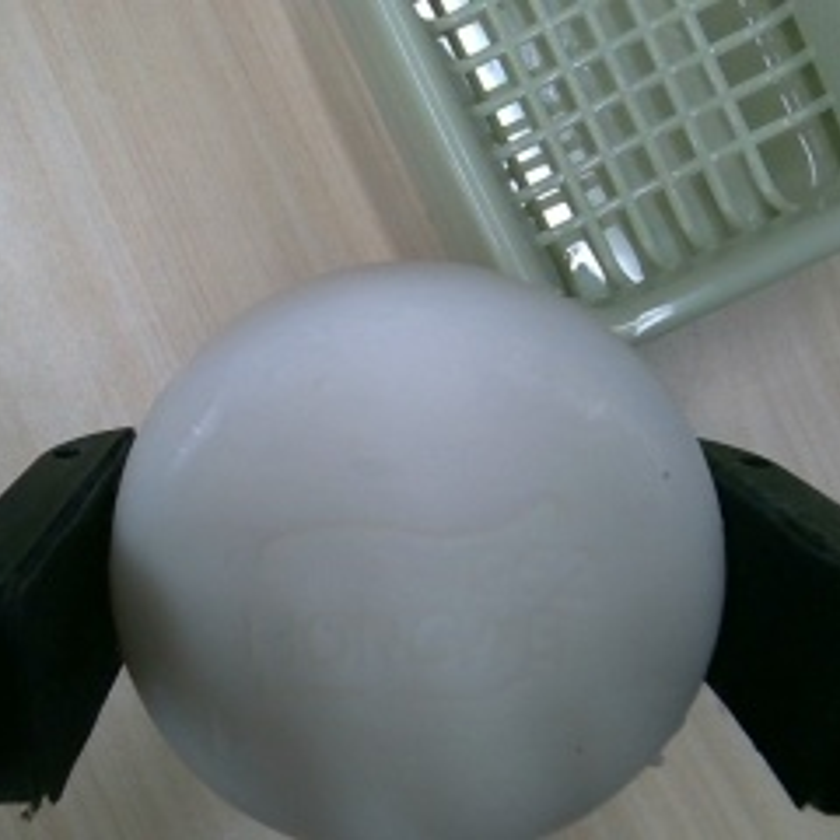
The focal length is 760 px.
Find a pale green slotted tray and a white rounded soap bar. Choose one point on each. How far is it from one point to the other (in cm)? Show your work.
Pale green slotted tray: pixel (659, 148), depth ≈ 15.6 cm
White rounded soap bar: pixel (418, 561), depth ≈ 6.9 cm
Difference in the image plane ≈ 9.2 cm
Depth difference = 15.6 − 6.9 = 8.7 cm
Straight-line distance = √(difference in the image plane² + depth difference²) = √(9.2² + 8.7²) = 12.7 cm
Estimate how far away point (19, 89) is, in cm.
17.8
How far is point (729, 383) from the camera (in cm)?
17.4
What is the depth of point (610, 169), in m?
0.158
